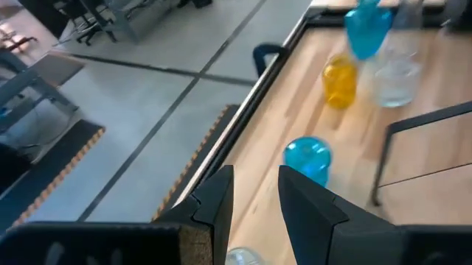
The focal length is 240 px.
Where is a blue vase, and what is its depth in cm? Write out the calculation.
Position in the image: (307, 152)
Edge pixels: (289, 144), (328, 166)
Apparent size = √((328 − 289)² + (166 − 144)²) = 45 px
Physical size ≈ 6.3 cm
Distance from the camera = focal length × physical size / apparent size = 240 × 6.3 / 45 = 33.6 cm
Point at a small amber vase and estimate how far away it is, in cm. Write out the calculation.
Position in the image: (340, 71)
Edge pixels: (339, 54), (339, 108)
Apparent size = 108 − 54 = 54 px
Physical size ≈ 10.5 cm
Distance from the camera = focal length × physical size / apparent size = 240 × 10.5 / 54 = 46.7 cm
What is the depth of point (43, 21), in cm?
358.2
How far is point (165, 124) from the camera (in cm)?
200.8
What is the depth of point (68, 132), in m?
2.365
